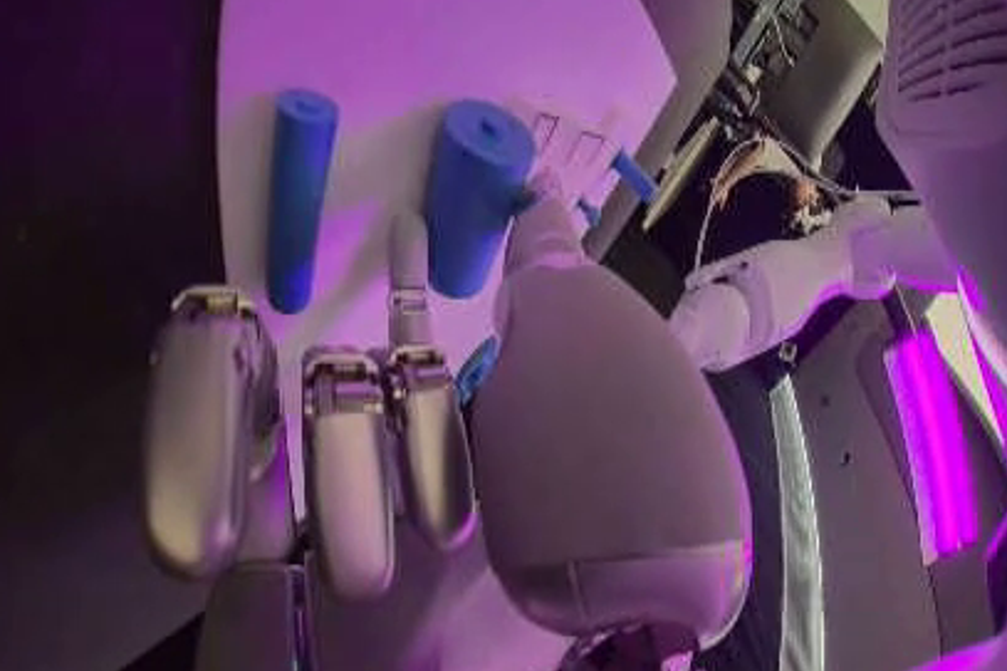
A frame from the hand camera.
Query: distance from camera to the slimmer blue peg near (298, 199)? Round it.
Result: roughly 7cm
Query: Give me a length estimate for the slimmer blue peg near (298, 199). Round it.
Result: roughly 5cm
